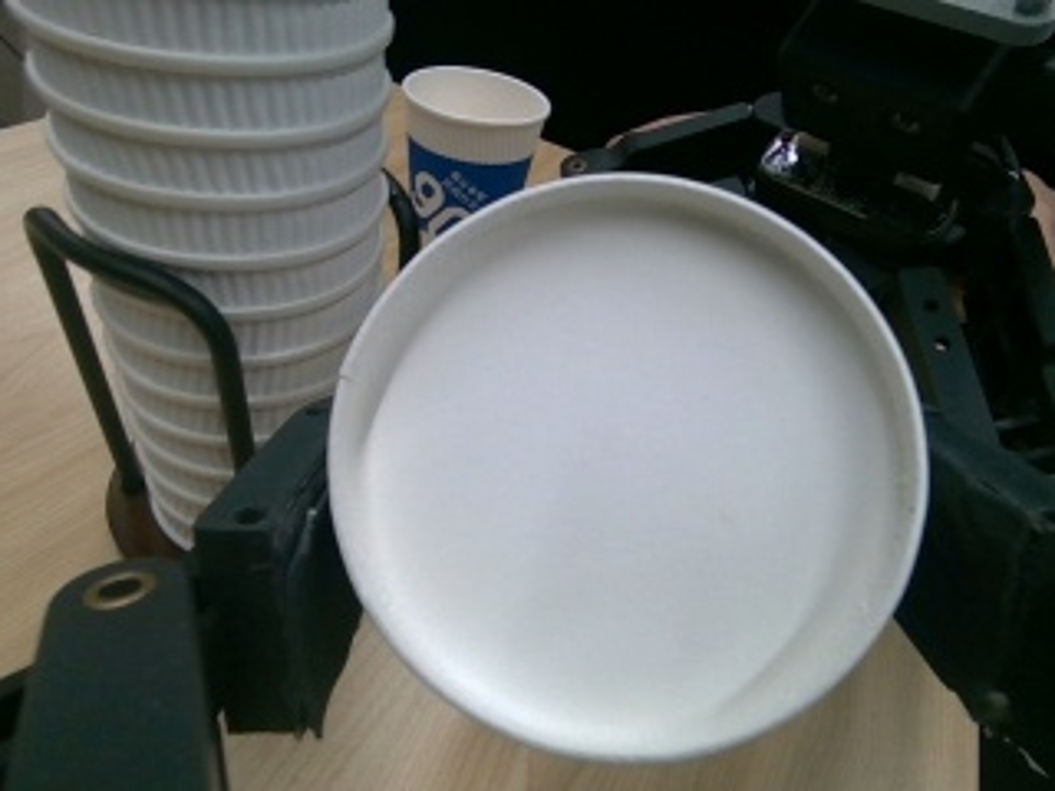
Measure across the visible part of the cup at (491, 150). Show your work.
Actual span ≈ 6.8 cm
Edges: (411, 156), (536, 147)
Apparent span = √((536 − 411)² + (156 − 147)²) = 125 px
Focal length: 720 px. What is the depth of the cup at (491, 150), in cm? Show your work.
Distance = focal length × actual span ÷ apparent span = 720 × 6.8 ÷ 125 = 39.2 cm
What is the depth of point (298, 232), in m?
0.167
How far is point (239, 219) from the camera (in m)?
0.159
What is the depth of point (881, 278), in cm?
16.6
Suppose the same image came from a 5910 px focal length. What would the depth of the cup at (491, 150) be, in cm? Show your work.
Distance = focal length × actual span ÷ apparent span = 5910 × 6.8 ÷ 125 = 321.5 cm
